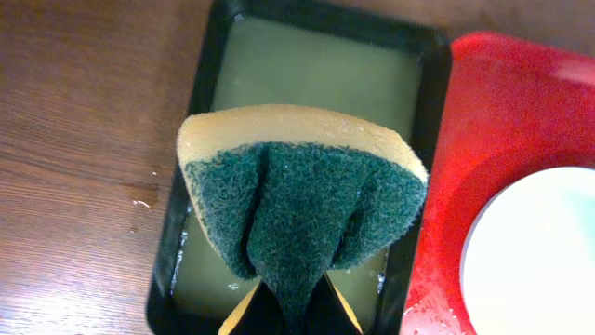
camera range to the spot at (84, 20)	0.255 m
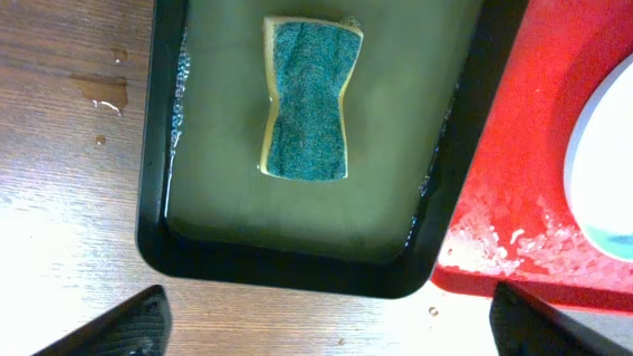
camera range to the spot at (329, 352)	0.310 m
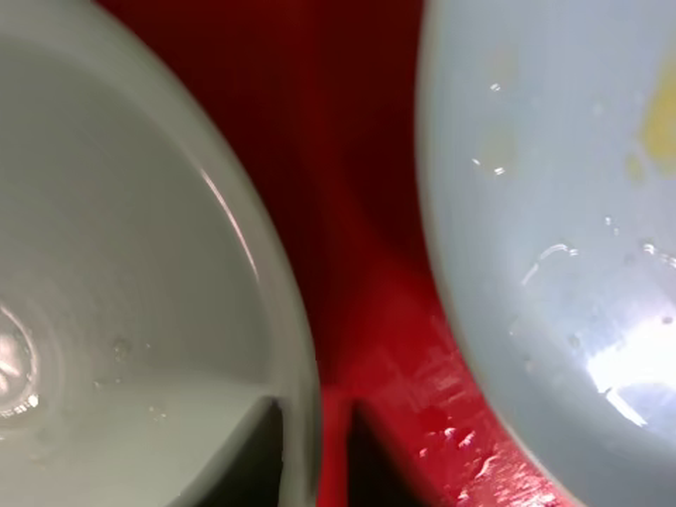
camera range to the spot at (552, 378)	0.094 m
